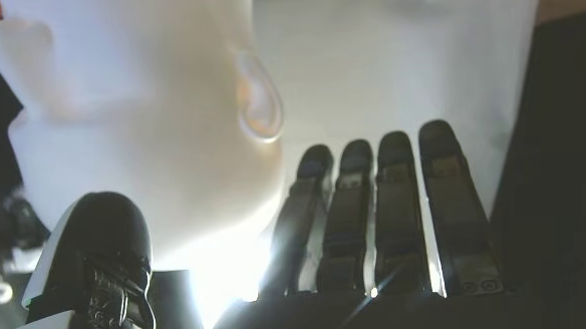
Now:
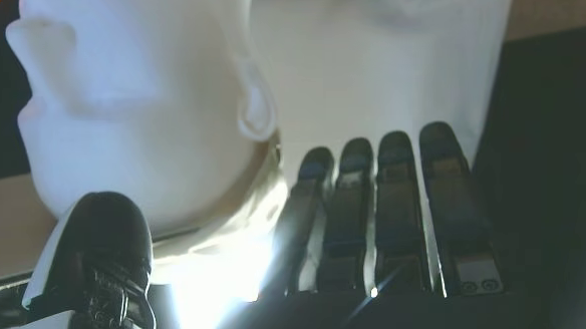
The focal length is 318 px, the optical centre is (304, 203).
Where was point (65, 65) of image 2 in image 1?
[47, 68]
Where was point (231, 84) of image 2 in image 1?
[229, 81]
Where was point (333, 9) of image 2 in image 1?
[348, 1]
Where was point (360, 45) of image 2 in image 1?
[378, 37]
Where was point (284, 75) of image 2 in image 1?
[299, 73]
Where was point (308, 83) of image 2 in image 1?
[324, 80]
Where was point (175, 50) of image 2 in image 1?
[164, 45]
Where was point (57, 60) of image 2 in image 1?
[38, 62]
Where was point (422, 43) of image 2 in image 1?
[445, 31]
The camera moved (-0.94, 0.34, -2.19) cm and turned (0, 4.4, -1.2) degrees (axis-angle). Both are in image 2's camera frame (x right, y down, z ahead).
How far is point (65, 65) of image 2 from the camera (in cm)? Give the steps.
Same point in image 1: (47, 68)
Lens distortion: too large to triangulate
Estimated depth ≈ 15.9 cm
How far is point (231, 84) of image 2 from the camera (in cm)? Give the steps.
Same point in image 1: (229, 81)
Lens distortion: small
Without the rotation = (229, 81) rotated by (0, -4.4, 1.2) degrees = (205, 77)
Shift in x = 205 − 231 = -26 px
Pixels from centre = 205 − 304 = -99 px
Depth = (focal length × move right − pixels from centre × move ahead) ÷ shift = (318 × (-0.94) − (-99) × (-2.19)) ÷ (-26) = (-298.92 − 216.81) ÷ (-26) = -515.73 ÷ (-26) = 19.8 cm
